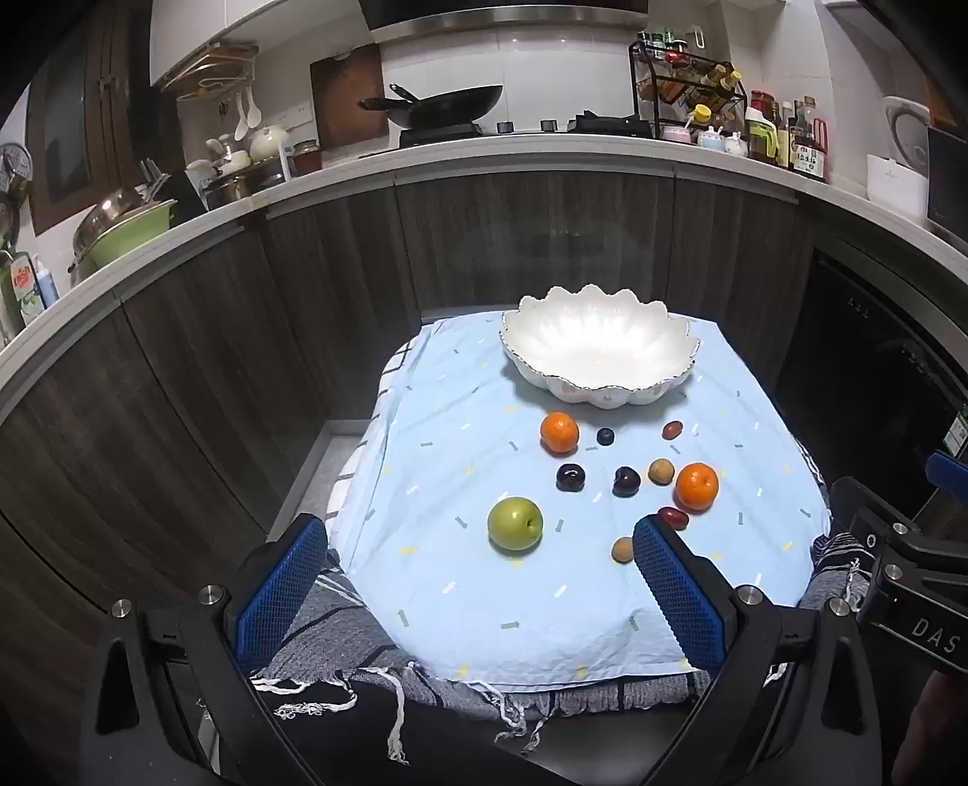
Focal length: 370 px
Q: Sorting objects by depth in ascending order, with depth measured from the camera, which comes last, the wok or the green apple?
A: the wok
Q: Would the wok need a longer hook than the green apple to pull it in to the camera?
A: yes
